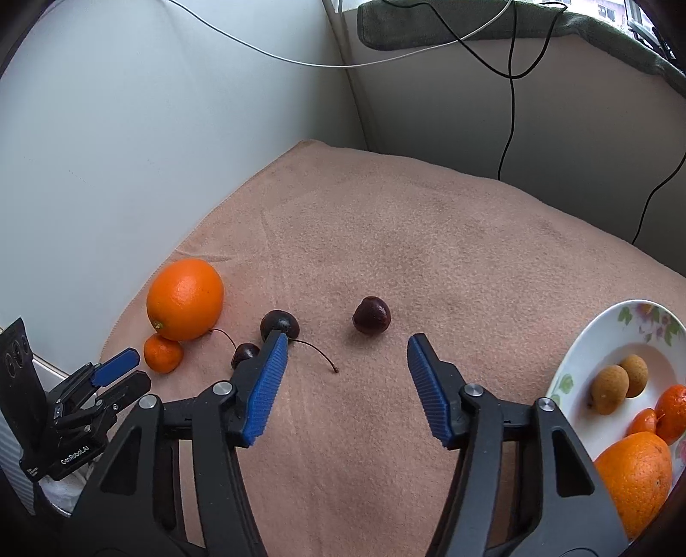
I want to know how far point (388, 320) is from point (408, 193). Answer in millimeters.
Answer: about 134 mm
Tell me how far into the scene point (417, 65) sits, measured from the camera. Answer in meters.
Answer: about 0.276 m
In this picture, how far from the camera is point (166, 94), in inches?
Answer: about 7.3 in
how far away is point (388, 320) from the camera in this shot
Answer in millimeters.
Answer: about 159 mm
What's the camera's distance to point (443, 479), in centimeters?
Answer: about 10.3 cm
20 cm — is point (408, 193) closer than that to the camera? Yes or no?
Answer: no
